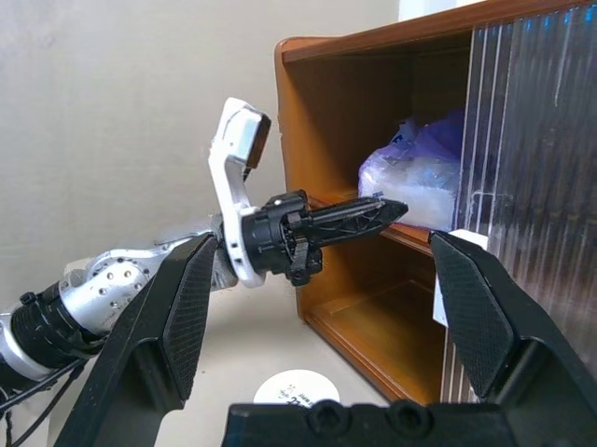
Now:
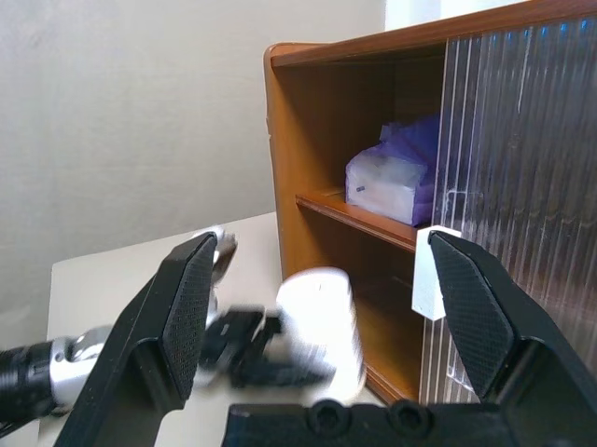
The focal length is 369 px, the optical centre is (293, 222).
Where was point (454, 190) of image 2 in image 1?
[480, 191]
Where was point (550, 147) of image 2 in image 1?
[594, 144]
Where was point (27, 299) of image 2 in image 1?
hidden
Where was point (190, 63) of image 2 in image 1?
[202, 62]
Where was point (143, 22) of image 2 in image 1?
[154, 22]
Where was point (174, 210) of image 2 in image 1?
[187, 210]
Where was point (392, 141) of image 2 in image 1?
[410, 138]
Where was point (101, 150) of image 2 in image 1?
[114, 150]
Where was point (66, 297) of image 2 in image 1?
hidden
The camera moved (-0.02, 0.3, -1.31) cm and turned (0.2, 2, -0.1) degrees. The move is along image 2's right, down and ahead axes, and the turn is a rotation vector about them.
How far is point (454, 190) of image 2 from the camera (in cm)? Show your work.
Same point in image 1: (480, 191)
Lens distortion: small
Without the rotation = (480, 191) rotated by (-0.2, -2, 0.1) degrees = (464, 193)
Disparity in x = 464 - 454 = 10 px
Pixels from centre = 464 - 293 = 171 px
Depth = (focal length * move right - pixels from centre * move ahead) / disparity = (369 * (-0.02) - 171 * (-1.31)) / 10 = (-7.38 - (-224.01)) / 10 = 216.63 / 10 = 21.7 cm
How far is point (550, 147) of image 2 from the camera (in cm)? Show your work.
Same point in image 1: (594, 144)
Lens distortion: small
Without the rotation = (594, 144) rotated by (-0.2, -2, 0.1) degrees = (573, 148)
Disparity in x = 573 - 550 = 23 px
Pixels from centre = 573 - 293 = 280 px
Depth = (focal length * move right - pixels from centre * move ahead) / disparity = (369 * (-0.02) - 280 * (-1.31)) / 23 = (-7.38 - (-366.8)) / 23 = 359.42 / 23 = 15.6 cm
